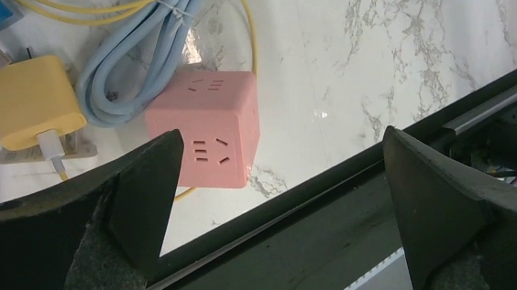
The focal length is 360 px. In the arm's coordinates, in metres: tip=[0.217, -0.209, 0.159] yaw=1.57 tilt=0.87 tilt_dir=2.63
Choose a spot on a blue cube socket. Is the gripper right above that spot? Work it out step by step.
Blue cube socket: at (4, 14)
Going straight down, the gripper lands at: (223, 111)
Error right in the image: about -0.101 m
Error up in the image: about 0.055 m
Image right, in the arm's axes = (cos(yaw), sin(yaw)) = (cos(1.57), sin(1.57)) = (0.001, 1.000)
Image up, in the arm's axes = (-sin(yaw), cos(yaw)) = (-1.000, 0.001)
Move = error right * image right + error up * image up = -0.101 * (0.001, 1.000) + 0.055 * (-1.000, 0.001) = (-0.055, -0.101) m
New position = tip + move = (0.217, -0.209) + (-0.055, -0.101) = (0.162, -0.310) m
Length of the move = sqrt((-0.055)^2 + (-0.101)^2) = 0.115 m
Lined up (within 0.02 m)? 0.115 >= 0.02, so no
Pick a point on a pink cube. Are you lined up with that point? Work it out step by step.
Pink cube: at (212, 105)
Going straight down, the gripper lands at: (223, 111)
Error right in the image: about -0.004 m
Error up in the image: about 0.002 m
Image right, in the arm's axes = (cos(yaw), sin(yaw)) = (cos(1.57), sin(1.57)) = (0.001, 1.000)
Image up, in the arm's axes = (-sin(yaw), cos(yaw)) = (-1.000, 0.001)
Move = error right * image right + error up * image up = -0.004 * (0.001, 1.000) + 0.002 * (-1.000, 0.001) = (-0.002, -0.004) m
New position = tip + move = (0.217, -0.209) + (-0.002, -0.004) = (0.215, -0.213) m
Length of the move = sqrt((-0.002)^2 + (-0.004)^2) = 0.004 m
Lined up (within 0.02 m)? 0.004 < 0.02, so yes
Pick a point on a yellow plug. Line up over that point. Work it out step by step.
Yellow plug: at (33, 102)
Going straight down, the gripper lands at: (223, 111)
Error right in the image: about -0.096 m
Error up in the image: about 0.008 m
Image right, in the arm's axes = (cos(yaw), sin(yaw)) = (cos(1.57), sin(1.57)) = (0.001, 1.000)
Image up, in the arm's axes = (-sin(yaw), cos(yaw)) = (-1.000, 0.001)
Move = error right * image right + error up * image up = -0.096 * (0.001, 1.000) + 0.008 * (-1.000, 0.001) = (-0.008, -0.096) m
New position = tip + move = (0.217, -0.209) + (-0.008, -0.096) = (0.209, -0.305) m
Length of the move = sqrt((-0.008)^2 + (-0.096)^2) = 0.096 m
Lined up before moving (within 0.02 m)? 0.096 >= 0.02, so no
